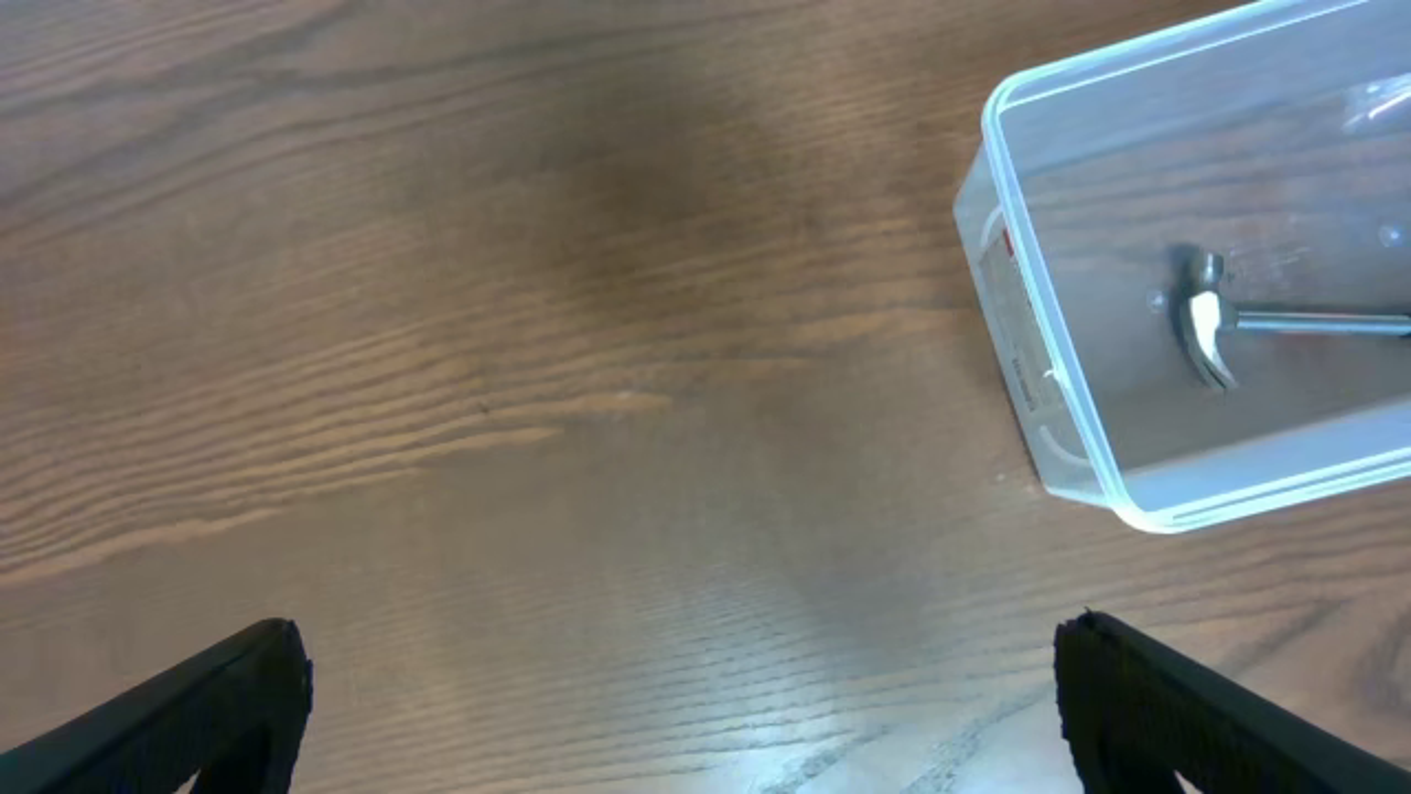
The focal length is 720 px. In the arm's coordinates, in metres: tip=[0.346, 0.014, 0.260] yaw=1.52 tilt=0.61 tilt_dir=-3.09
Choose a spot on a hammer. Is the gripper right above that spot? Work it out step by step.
Hammer: pixel (1213, 316)
Spot straight below the gripper: (740, 545)
Offset right in the image: about 0.237 m
Offset up in the image: about 0.116 m
Image right, in the arm's axes = (cos(yaw), sin(yaw)) = (cos(1.52), sin(1.52)) = (0.051, 0.999)
Image up, in the arm's axes = (-sin(yaw), cos(yaw)) = (-0.999, 0.051)
Move = offset right * image right + offset up * image up = 0.237 * (0.051, 0.999) + 0.116 * (-0.999, 0.051) = (-0.104, 0.243) m
Target = tip + move = (0.346, 0.014) + (-0.104, 0.243) = (0.242, 0.257) m
Distance to move = sqrt((-0.104)^2 + 0.243^2) = 0.264 m
Lined up (within 0.02 m)? 0.264 >= 0.02, so no
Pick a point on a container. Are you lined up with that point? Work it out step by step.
Container: pixel (1213, 135)
Spot straight below the gripper: (740, 545)
Offset right in the image: about 0.247 m
Offset up in the image: about 0.214 m
Image right, in the arm's axes = (cos(yaw), sin(yaw)) = (cos(1.52), sin(1.52)) = (0.051, 0.999)
Image up, in the arm's axes = (-sin(yaw), cos(yaw)) = (-0.999, 0.051)
Move = offset right * image right + offset up * image up = 0.247 * (0.051, 0.999) + 0.214 * (-0.999, 0.051) = (-0.201, 0.258) m
Target = tip + move = (0.346, 0.014) + (-0.201, 0.258) = (0.145, 0.272) m
Distance to move = sqrt((-0.201)^2 + 0.258^2) = 0.327 m
Lined up (within 0.02 m)? 0.327 >= 0.02, so no
